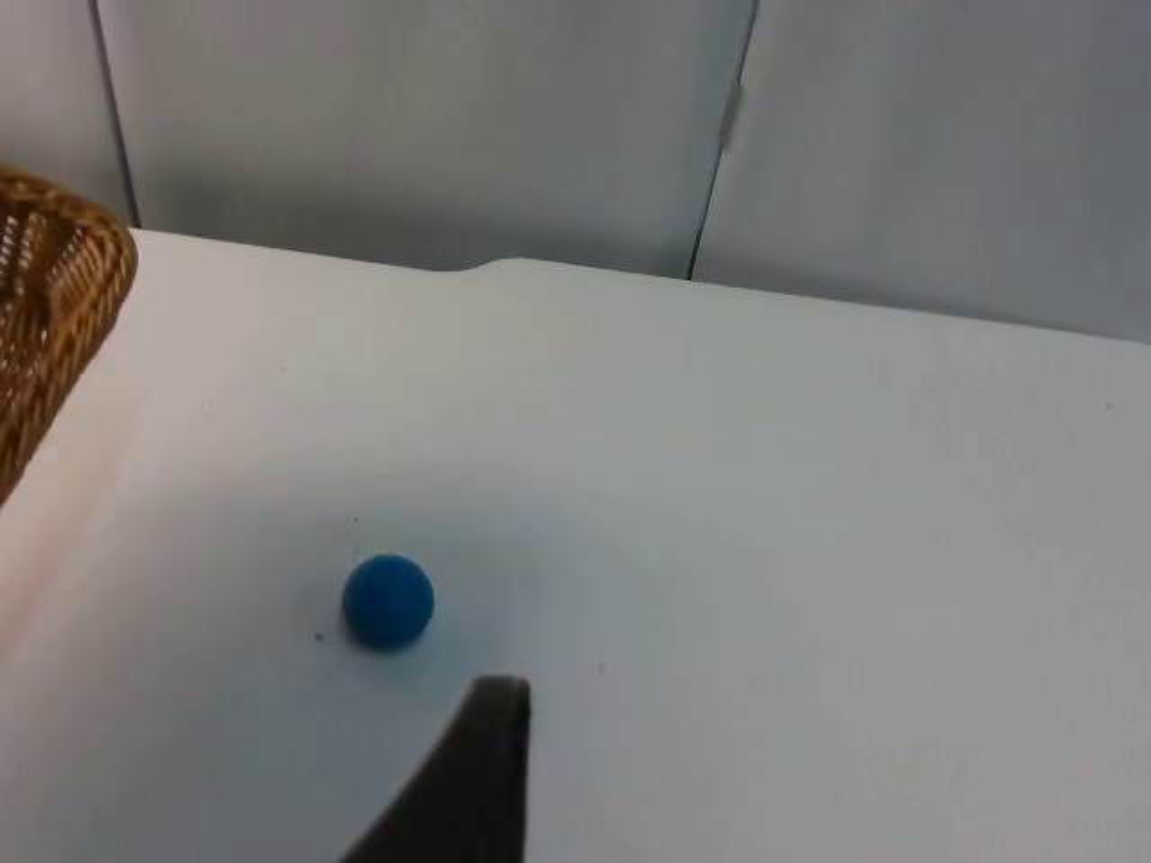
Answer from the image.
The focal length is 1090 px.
Query: Can you tell whether the ball located at (387, 603) is broader than 3 cm?
Result: yes
